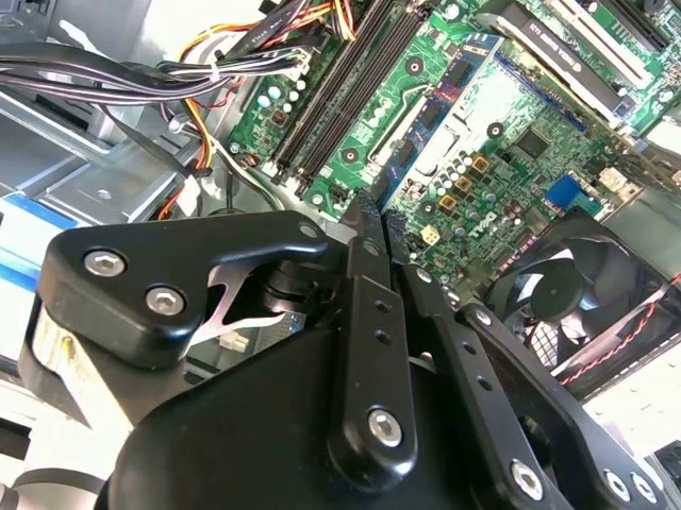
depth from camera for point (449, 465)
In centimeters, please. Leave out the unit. 7.0
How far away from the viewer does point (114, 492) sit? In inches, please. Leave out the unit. 2.0
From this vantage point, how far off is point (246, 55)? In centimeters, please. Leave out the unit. 22.5
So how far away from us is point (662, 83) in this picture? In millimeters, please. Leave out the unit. 282
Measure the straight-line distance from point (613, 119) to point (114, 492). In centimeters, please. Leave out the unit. 26.9
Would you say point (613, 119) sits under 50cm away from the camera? yes
